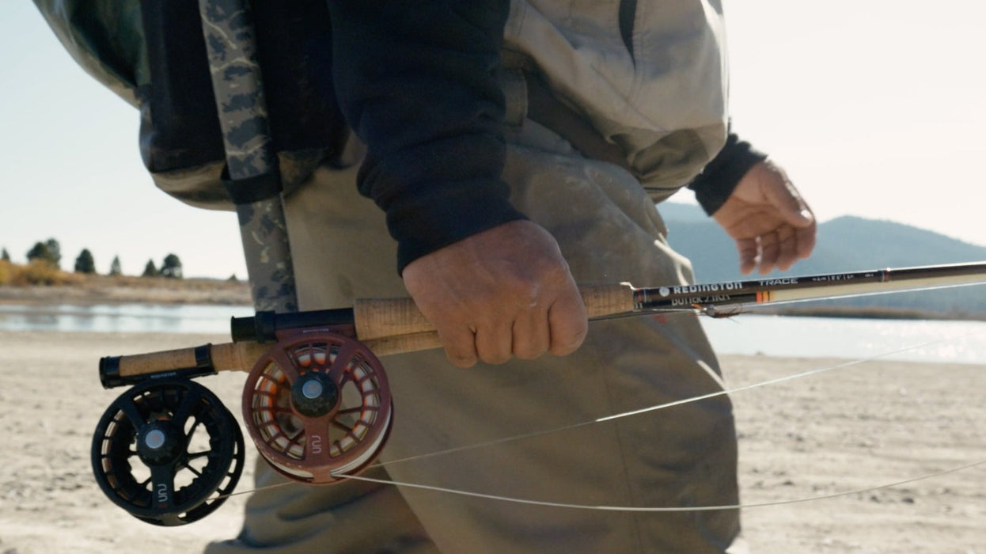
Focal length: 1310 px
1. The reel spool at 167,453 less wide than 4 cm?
Nope
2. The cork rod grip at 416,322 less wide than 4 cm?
Yep
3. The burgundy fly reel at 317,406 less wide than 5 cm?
Nope
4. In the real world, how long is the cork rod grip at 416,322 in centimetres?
Approx. 17.6 cm
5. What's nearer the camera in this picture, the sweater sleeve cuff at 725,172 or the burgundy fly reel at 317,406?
The burgundy fly reel
